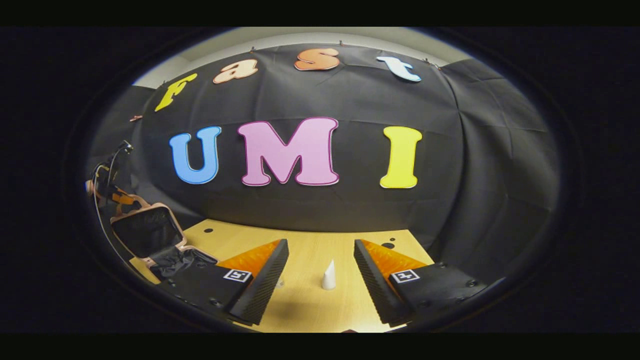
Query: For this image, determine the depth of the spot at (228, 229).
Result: It's about 67.6 cm away.
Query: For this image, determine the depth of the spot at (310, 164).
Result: It's about 50.7 cm away.
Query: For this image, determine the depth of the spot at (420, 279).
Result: It's about 5.6 cm away.
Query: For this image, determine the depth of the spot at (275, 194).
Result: It's about 56.3 cm away.
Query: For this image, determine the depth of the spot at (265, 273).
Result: It's about 8.1 cm away.
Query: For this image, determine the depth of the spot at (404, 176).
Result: It's about 51.1 cm away.
